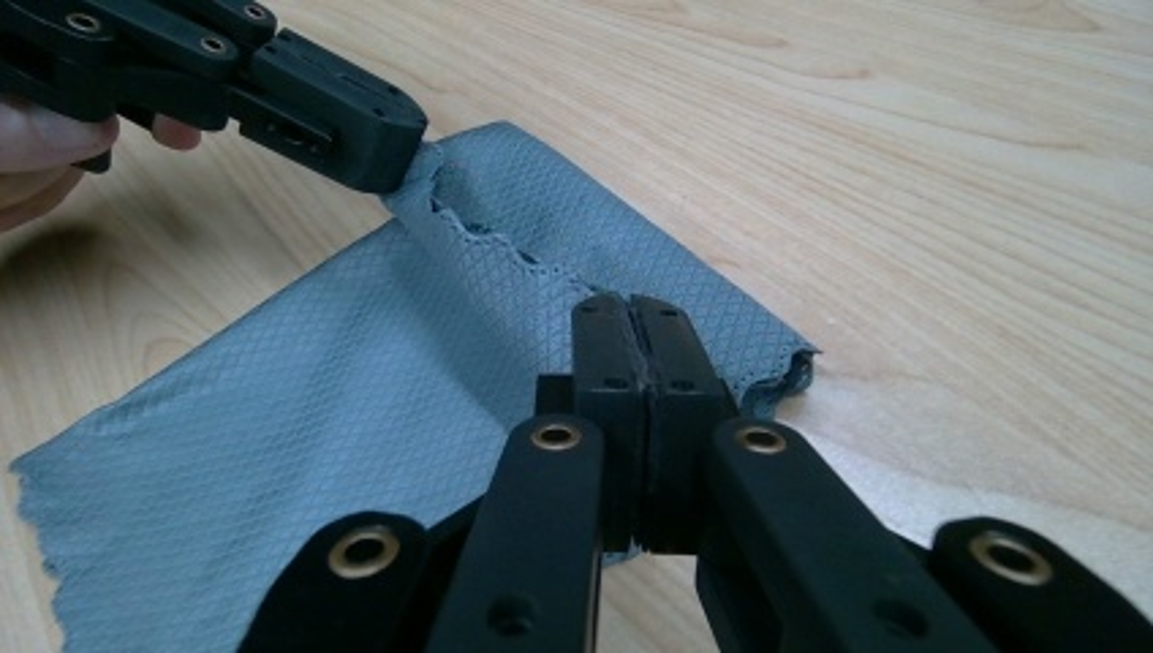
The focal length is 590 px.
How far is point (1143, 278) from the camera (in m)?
0.141
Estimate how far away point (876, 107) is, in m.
0.188
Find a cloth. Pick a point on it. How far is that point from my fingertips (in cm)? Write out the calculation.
Where the fingertips would meet: at (621, 371), depth ≈ 11.2 cm
Cloth: at (341, 409), depth ≈ 14.1 cm
Ahead = object depth - fingertip depth = 14.1 - 11.2 = 2.9 cm
Right of the fingertips ≈ -6.5 cm
Down from the fingertips ≈ 1.1 cm
Straight-line distance = √(ahead² + right² + down²) = √(2.9² + (-6.5)² + 1.1²) = 7.2 cm
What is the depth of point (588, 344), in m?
0.087
